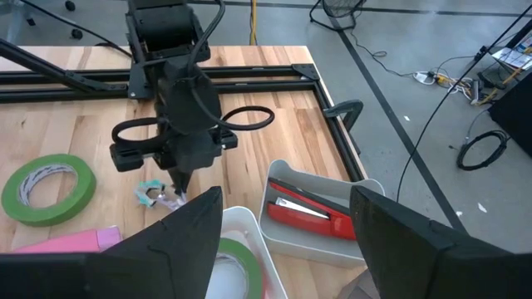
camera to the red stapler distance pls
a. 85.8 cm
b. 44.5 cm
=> b. 44.5 cm
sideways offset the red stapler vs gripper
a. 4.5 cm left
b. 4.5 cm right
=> b. 4.5 cm right
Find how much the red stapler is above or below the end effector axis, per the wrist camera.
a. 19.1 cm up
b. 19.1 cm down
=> b. 19.1 cm down
